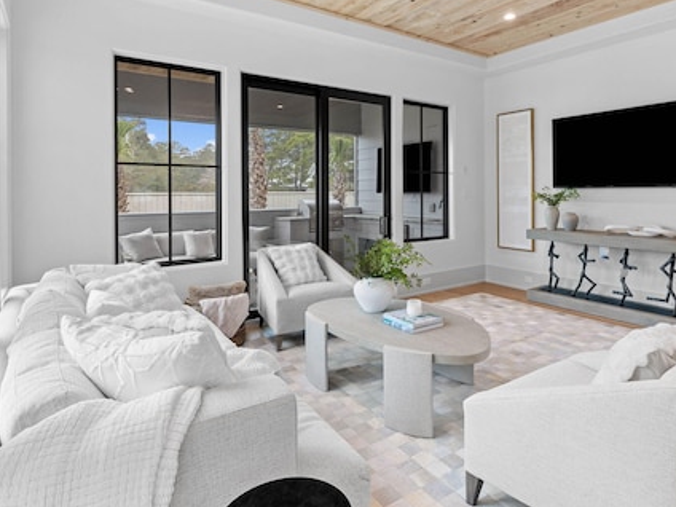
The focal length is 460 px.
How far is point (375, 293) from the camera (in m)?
3.020
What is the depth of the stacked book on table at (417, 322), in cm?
273.2
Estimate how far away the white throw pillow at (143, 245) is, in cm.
374.5
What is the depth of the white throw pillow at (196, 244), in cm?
402.0
